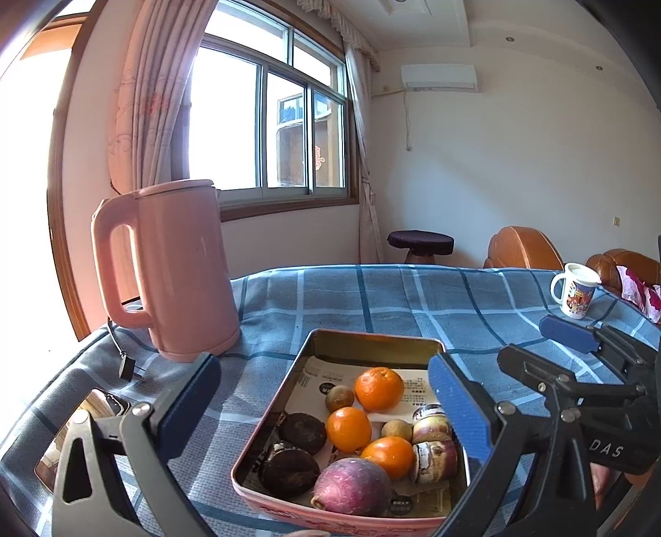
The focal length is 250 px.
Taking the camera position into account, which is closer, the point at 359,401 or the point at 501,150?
the point at 359,401

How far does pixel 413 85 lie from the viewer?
183.2 centimetres

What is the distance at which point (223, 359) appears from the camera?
0.966 ft

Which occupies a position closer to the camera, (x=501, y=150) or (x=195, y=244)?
(x=195, y=244)

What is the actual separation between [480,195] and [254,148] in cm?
203.3

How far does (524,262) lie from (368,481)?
144.7cm

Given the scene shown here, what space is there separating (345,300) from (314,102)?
1891 millimetres

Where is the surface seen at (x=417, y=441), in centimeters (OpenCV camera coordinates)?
(7.4, 12.5, 16.0)

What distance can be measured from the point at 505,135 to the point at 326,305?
2.55 meters

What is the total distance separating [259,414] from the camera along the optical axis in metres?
0.21

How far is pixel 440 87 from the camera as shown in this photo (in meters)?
1.75

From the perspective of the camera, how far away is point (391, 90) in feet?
6.61

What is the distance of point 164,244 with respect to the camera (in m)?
0.25

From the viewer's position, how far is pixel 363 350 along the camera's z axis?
0.28m

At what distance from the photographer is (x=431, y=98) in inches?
73.45

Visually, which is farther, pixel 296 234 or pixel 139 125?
pixel 296 234

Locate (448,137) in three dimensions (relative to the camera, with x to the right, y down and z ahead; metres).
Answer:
(1.226, -1.415, 1.945)
